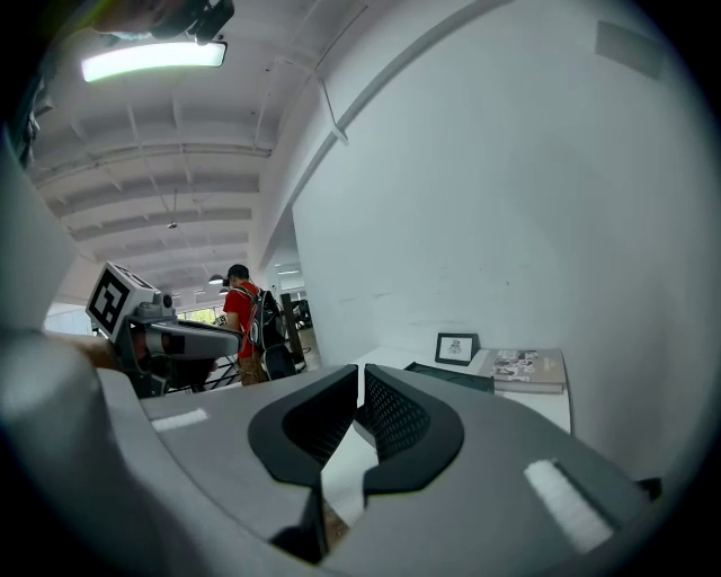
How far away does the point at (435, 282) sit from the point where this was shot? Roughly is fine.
61 centimeters
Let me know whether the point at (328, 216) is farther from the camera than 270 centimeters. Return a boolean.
False
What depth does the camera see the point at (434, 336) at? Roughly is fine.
64 centimeters
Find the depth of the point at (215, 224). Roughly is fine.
358 centimeters
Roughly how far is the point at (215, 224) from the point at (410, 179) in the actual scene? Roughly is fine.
517 centimeters
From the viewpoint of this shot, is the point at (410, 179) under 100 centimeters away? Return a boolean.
True
